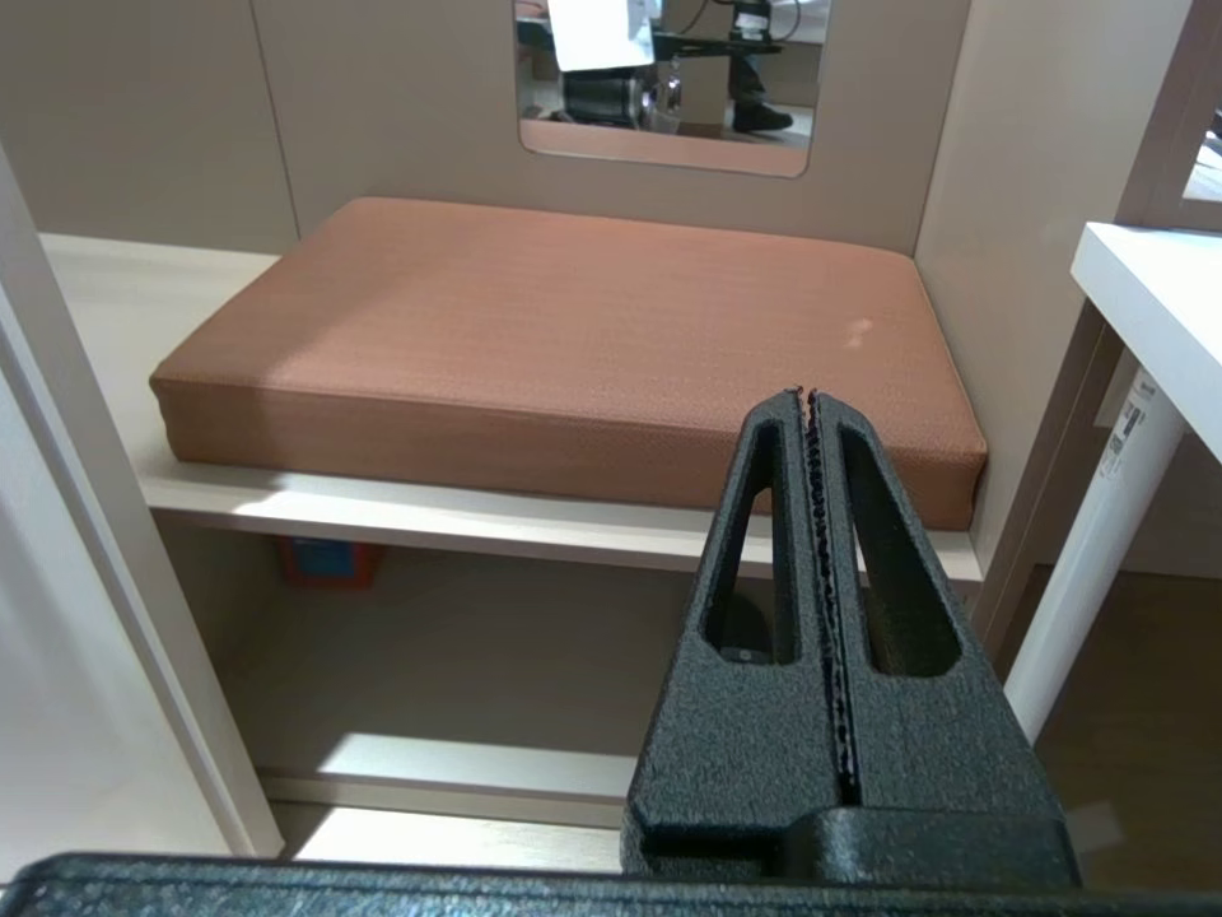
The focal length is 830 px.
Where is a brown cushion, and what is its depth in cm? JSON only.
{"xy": [568, 343], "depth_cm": 73.2}
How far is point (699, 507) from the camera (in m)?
0.687
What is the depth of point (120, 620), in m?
0.602
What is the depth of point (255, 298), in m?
0.746
